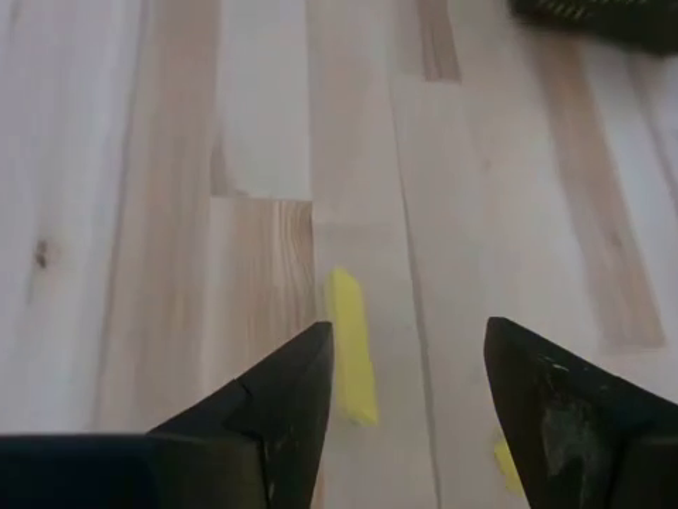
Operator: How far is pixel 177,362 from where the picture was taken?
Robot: Approximately 6.8 inches.
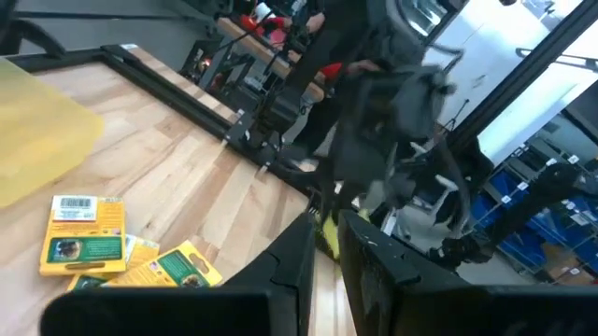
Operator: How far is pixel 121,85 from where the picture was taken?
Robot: Approximately 24.4 inches.
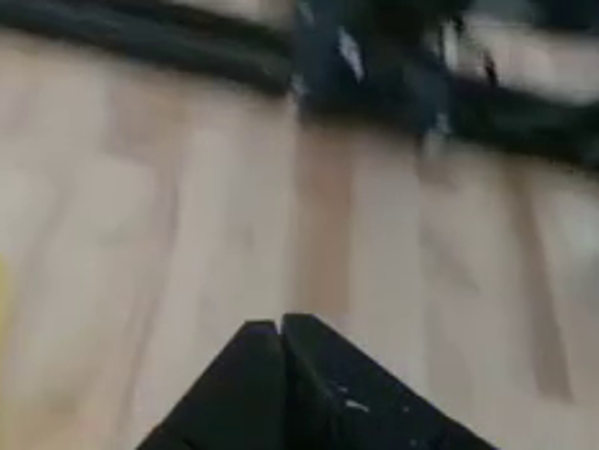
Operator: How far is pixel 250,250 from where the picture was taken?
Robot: Approximately 20.0 inches.
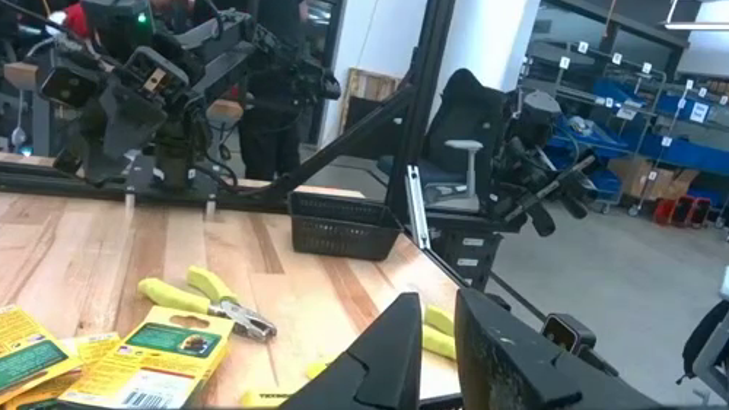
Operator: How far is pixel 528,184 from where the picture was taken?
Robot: Approximately 36.7 inches.
